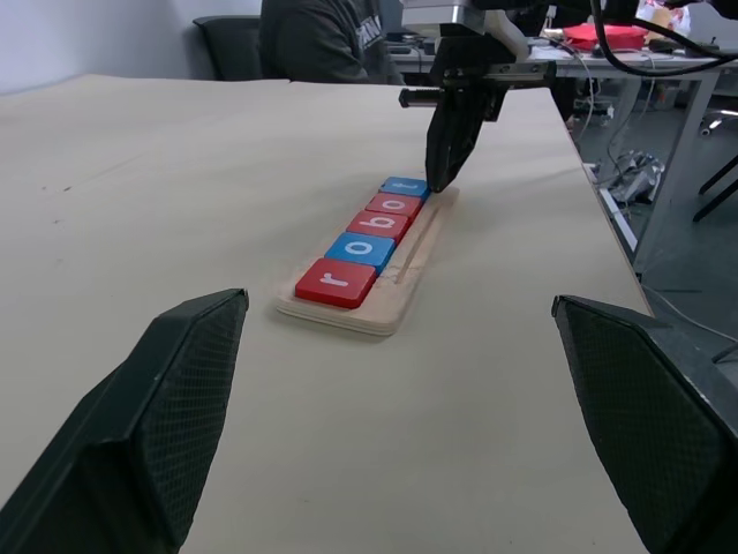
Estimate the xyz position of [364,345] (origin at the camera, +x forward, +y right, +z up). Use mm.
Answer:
(189, -2, -27)

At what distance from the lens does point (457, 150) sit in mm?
293

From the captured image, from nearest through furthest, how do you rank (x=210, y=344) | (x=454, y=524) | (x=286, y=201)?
(x=210, y=344) < (x=454, y=524) < (x=286, y=201)

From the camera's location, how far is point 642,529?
7.1 cm

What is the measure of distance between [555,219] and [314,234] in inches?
5.99

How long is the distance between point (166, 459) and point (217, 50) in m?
1.048

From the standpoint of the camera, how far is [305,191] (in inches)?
12.93

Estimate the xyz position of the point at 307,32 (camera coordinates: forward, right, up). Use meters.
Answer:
(0.847, -0.118, 0.473)

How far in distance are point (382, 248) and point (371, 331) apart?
0.053 m

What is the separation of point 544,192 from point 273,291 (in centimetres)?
20.7

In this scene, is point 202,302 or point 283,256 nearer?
point 202,302

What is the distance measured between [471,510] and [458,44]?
26.1 centimetres

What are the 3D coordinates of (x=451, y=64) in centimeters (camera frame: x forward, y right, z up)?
(28.2, 5.1, 13.7)

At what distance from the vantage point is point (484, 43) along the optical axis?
10.72 inches

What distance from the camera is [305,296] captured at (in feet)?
0.642

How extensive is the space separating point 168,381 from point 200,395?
0.011 metres

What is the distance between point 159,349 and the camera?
0.220 ft

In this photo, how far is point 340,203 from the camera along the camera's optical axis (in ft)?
1.017

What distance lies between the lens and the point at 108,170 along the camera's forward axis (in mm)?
370

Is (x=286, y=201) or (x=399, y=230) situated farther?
(x=286, y=201)

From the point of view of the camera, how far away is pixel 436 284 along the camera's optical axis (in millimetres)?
230

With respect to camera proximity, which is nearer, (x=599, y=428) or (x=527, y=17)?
(x=599, y=428)

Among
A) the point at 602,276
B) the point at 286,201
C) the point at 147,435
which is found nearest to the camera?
the point at 147,435
